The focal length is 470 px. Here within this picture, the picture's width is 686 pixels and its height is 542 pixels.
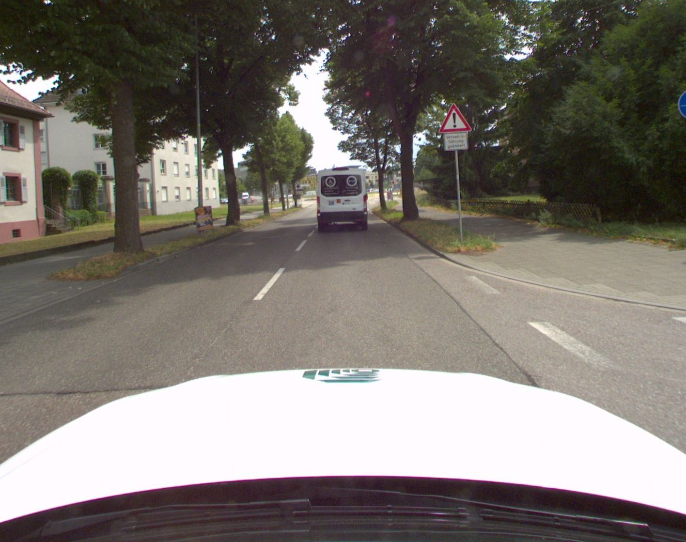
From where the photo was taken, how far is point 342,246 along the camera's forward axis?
13.6m

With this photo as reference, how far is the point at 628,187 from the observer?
549 inches

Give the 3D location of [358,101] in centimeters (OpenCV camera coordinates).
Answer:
(74, -778, 2105)

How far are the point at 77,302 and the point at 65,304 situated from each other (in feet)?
0.70

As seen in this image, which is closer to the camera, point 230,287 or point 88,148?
point 230,287

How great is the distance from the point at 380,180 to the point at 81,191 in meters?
20.9

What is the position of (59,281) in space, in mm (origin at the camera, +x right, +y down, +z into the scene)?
(-5742, 185, 9567)

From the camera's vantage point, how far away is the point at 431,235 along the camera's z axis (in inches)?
557

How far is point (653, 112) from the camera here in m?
12.9

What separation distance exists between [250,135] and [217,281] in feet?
55.0

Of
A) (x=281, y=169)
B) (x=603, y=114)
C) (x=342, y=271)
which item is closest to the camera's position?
(x=342, y=271)

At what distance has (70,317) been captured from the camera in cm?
651

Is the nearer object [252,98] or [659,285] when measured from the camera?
[659,285]

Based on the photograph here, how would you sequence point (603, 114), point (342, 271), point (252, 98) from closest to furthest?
point (342, 271) → point (603, 114) → point (252, 98)

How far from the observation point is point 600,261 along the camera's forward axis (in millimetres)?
8771

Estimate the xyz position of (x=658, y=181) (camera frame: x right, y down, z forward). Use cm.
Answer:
(825, -232, 1223)

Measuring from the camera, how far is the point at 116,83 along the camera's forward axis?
390 inches

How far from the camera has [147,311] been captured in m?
6.57

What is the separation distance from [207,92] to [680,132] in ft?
57.3

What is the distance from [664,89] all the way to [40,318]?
1483 centimetres

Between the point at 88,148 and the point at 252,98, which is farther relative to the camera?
the point at 88,148

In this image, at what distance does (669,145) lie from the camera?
11.3 metres

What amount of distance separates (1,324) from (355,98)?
1733cm
